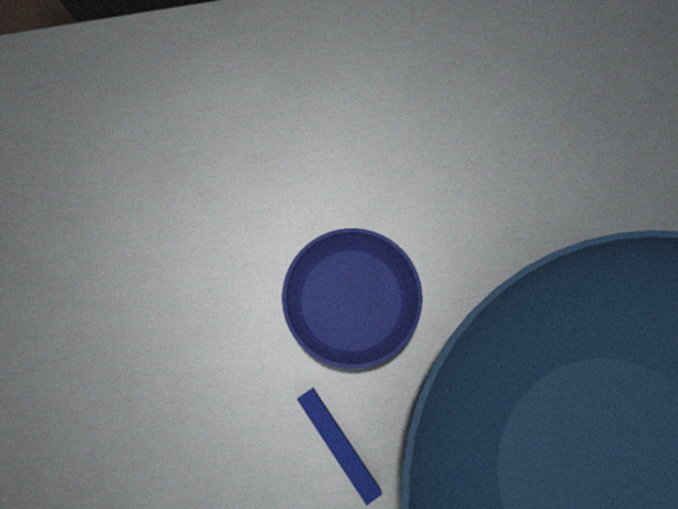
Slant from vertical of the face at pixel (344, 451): 90°
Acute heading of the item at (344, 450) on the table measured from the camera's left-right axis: 56°
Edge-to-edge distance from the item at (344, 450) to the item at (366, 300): 0.7 inches
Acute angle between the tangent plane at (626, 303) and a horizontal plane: 41°
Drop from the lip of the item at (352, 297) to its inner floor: 0.8 inches
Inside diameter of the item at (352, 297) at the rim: 2.8 inches
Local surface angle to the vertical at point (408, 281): 20°
